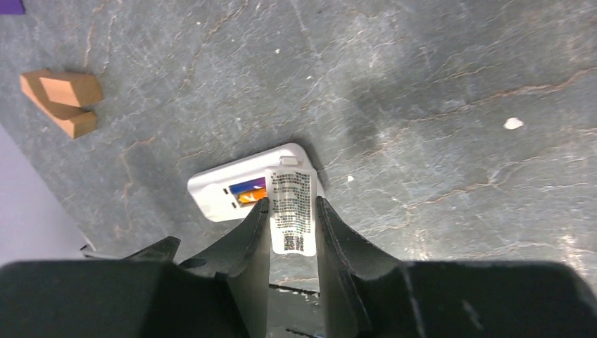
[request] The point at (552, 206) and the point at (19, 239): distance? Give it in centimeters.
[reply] Straight line: 70.7 centimeters.
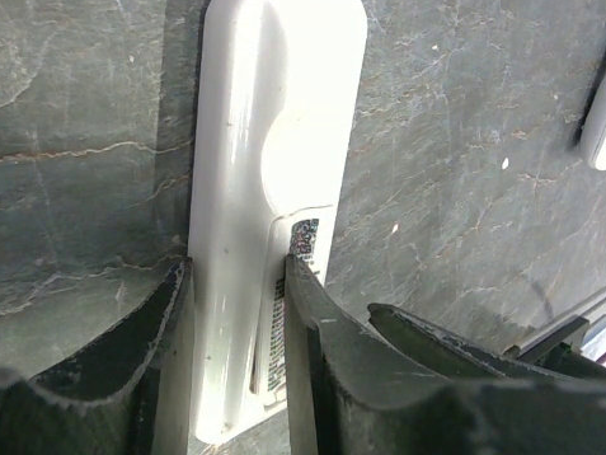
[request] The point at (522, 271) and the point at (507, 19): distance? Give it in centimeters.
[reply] Straight line: 20.2 centimeters.
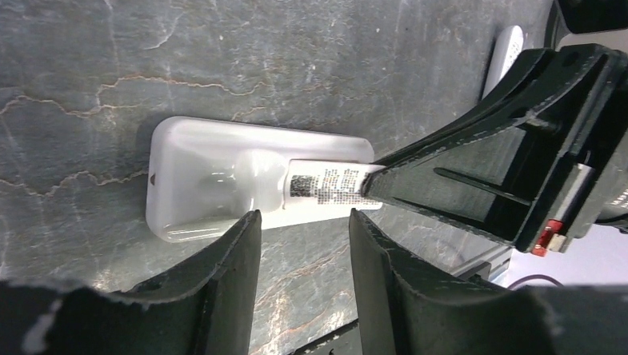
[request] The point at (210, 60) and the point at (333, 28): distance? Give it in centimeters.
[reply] Straight line: 8.0 centimeters.
